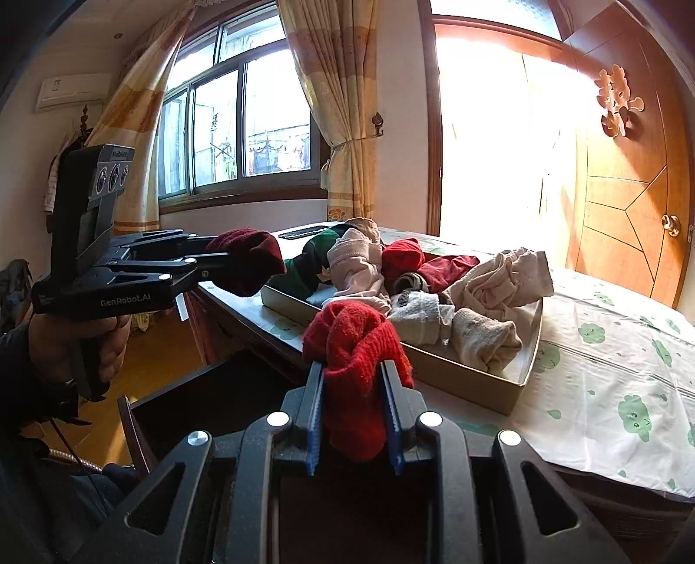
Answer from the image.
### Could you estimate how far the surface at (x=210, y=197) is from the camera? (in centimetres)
About 141.1 cm

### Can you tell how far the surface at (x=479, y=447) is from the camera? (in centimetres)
About 6.1 cm

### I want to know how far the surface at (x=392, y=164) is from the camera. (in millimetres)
About 1098 mm

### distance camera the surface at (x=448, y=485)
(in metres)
About 0.046 m

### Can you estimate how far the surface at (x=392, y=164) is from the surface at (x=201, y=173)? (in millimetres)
About 1324 mm

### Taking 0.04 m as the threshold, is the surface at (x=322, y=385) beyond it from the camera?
Yep

